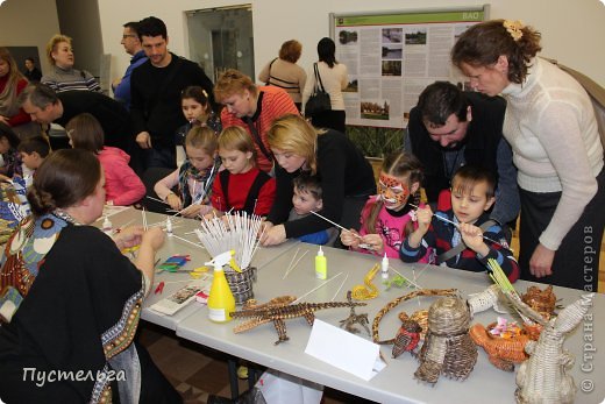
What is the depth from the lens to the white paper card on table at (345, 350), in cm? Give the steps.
Opposite edges: (309, 334), (385, 367)
Physical size across the line of sight: about 23.6 cm
Size in the image = sqrt((385 - 309)^2 + (367 - 334)^2) = 83 px
Focal length: about 480 px
Distance from the camera = focal length * physical size / size in the image = 480 * 23.6 / 83 = 136.5 cm
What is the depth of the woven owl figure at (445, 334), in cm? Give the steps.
Opposite edges: (455, 294), (435, 383)
Physical size across the line of sight: about 24.5 cm
Size in the image = sqrt((455 - 435)^2 + (383 - 294)^2) = 91 px
Distance from the camera = focal length * physical size / size in the image = 480 * 24.5 / 91 = 129.2 cm
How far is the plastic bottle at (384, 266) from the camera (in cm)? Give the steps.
Opposite edges: (384, 253), (384, 279)
Physical size across the line of sight: about 10.1 cm
Size in the image = 279 - 253 = 26 px
Distance from the camera = focal length * physical size / size in the image = 480 * 10.1 / 26 = 186.5 cm
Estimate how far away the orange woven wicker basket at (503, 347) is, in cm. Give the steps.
Opposite edges: (470, 330), (528, 341)
Physical size across the line of sight: about 16.4 cm
Size in the image = sqrt((528 - 470)^2 + (341 - 330)^2) = 59 px
Distance from the camera = focal length * physical size / size in the image = 480 * 16.4 / 59 = 133.4 cm
